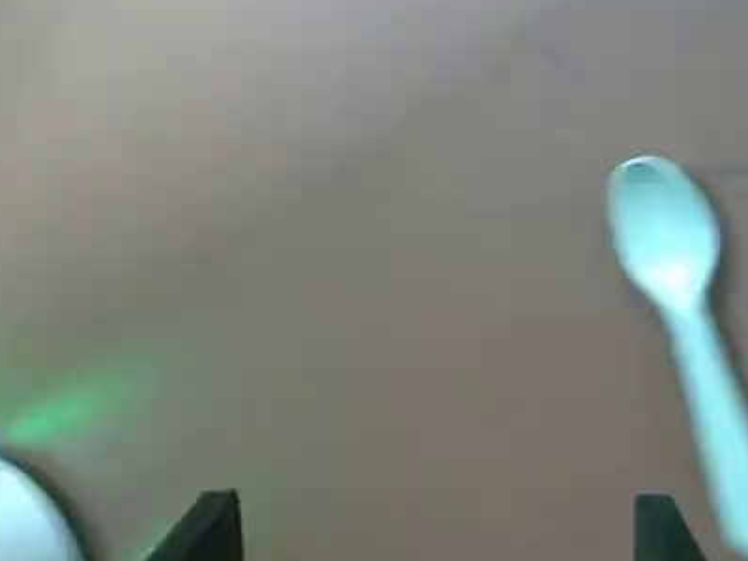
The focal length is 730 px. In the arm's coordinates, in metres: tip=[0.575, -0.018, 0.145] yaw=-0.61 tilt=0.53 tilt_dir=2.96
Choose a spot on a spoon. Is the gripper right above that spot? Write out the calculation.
Spoon: pixel (694, 341)
Going straight down, the gripper lands at: (636, 287)
Offset right in the picture ≈ 0.024 m
Offset up in the picture ≈ -0.015 m
Picture right, in the arm's axes = (cos(yaw), sin(yaw)) = (cos(-0.61), sin(-0.61)) = (0.820, -0.573)
Picture up, in the arm's axes = (-sin(yaw), cos(yaw)) = (0.573, 0.820)
Move = offset right × picture right + offset up × picture up = 0.024 × (0.820, -0.573) + (-0.015) × (0.573, 0.820) = (0.011, -0.026) m
Target = tip + move = (0.575, -0.018) + (0.011, -0.026) = (0.586, -0.044) m
Distance to move = √(0.011² + (-0.026)²) = 0.028 m
Lined up (within 0.02 m)? 0.028 ≥ 0.02, so no
